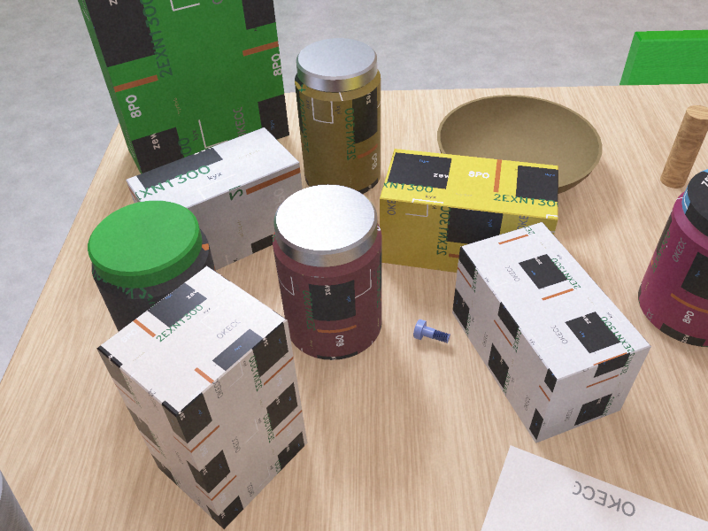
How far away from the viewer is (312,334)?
47.0 centimetres

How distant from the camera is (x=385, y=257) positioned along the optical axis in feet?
1.83

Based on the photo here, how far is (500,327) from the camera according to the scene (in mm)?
443

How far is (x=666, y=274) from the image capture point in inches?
18.53

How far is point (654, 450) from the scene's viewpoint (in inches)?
17.17

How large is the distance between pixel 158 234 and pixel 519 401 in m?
0.27

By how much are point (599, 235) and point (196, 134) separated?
0.39 metres

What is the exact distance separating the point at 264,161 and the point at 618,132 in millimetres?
382

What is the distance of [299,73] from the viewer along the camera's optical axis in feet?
1.80

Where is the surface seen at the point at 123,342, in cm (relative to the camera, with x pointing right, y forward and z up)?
(-12.1, 34.4, -4.0)

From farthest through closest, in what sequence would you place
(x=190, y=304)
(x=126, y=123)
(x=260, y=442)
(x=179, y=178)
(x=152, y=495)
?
(x=126, y=123) → (x=179, y=178) → (x=152, y=495) → (x=260, y=442) → (x=190, y=304)

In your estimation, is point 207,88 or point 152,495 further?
point 207,88

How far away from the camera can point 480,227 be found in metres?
0.51

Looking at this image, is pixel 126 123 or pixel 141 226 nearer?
pixel 141 226

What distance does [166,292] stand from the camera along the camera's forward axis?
419 millimetres

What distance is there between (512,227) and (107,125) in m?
1.72

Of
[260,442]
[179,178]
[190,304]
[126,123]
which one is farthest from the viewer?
[126,123]

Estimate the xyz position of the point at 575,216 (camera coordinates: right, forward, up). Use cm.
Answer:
(20.2, 59.8, 4.5)

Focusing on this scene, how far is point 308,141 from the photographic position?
1.920ft

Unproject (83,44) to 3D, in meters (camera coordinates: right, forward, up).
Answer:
(-0.945, 2.297, 0.772)

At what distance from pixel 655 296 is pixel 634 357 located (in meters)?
0.10

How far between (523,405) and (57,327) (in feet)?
1.19
